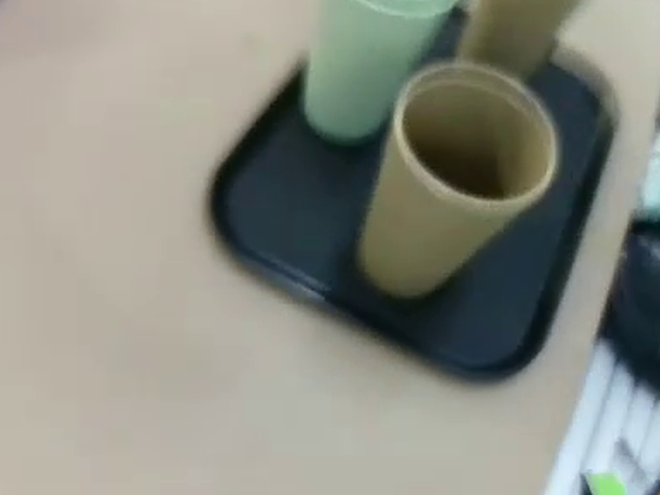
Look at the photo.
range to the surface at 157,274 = 16.5 inches
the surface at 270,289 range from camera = 16.8 inches
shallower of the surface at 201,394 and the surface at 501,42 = The surface at 201,394
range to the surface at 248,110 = 18.9 inches
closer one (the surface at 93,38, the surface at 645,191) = The surface at 93,38
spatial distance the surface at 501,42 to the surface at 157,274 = 12.2 inches
